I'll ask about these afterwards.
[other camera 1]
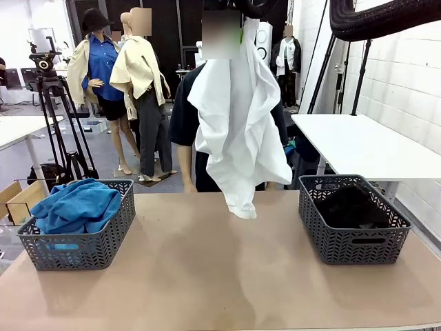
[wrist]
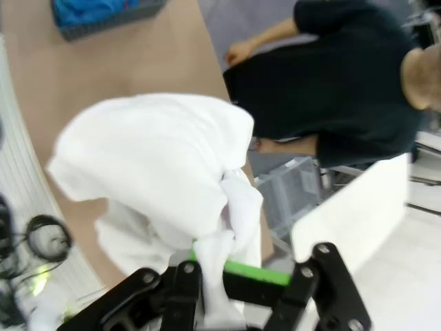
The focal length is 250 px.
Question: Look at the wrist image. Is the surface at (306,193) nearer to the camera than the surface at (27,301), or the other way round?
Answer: the surface at (27,301)

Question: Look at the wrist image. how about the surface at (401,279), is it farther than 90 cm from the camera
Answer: yes

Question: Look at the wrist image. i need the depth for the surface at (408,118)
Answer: roughly 47.5 cm

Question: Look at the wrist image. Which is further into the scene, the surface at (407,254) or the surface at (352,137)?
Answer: the surface at (407,254)

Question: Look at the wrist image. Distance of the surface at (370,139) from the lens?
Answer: roughly 57.8 cm

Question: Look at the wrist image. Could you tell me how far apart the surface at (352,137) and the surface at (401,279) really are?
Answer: roughly 163.0 cm

